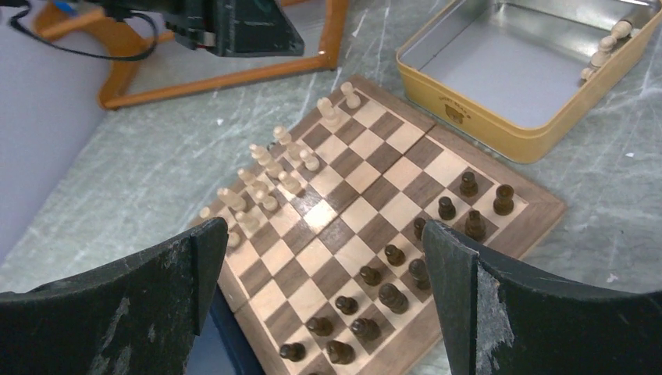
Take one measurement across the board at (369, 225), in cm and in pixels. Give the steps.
Physical size ~ 28.6 cm
Edges: (251, 344), (458, 137)
Size in pixels = sqrt((458 - 251)**2 + (344 - 137)**2) = 293 px
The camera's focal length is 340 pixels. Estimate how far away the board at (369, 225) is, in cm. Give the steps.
Depth = focal length * physical size / size in pixels = 340 * 28.6 / 293 = 33.2 cm
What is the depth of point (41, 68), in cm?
59.9
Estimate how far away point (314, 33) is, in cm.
55.0
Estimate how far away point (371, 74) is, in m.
0.47
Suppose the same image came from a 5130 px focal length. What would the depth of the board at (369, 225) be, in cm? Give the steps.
Depth = focal length * physical size / size in pixels = 5130 * 28.6 / 293 = 500.7 cm
